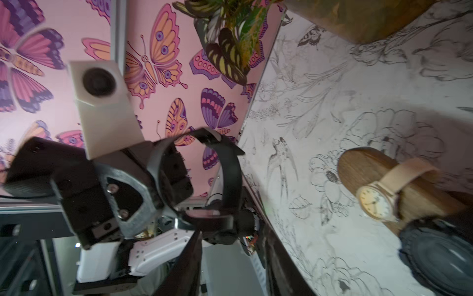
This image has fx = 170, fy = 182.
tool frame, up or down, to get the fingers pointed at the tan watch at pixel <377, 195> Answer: down
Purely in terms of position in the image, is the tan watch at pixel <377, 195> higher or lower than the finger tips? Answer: higher
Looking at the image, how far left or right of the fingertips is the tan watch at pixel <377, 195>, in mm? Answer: right by 135
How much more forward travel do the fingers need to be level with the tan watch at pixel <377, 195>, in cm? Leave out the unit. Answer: 5.8
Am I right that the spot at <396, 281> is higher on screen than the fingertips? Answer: no
